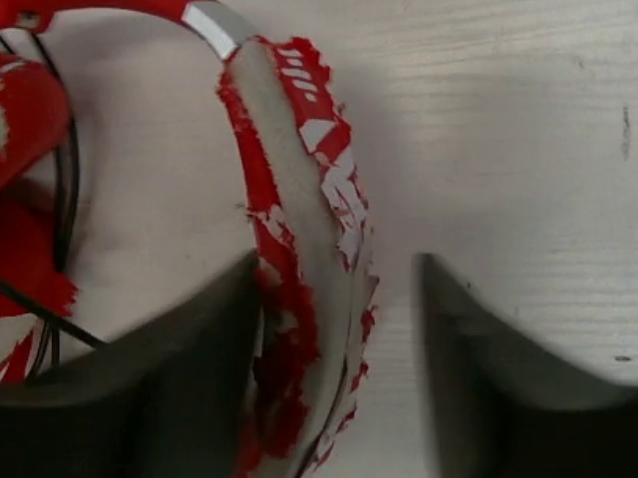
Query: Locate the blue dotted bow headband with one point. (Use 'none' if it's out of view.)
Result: none
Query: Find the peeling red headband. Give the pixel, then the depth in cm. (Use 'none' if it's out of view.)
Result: (304,207), 13.2 centimeters
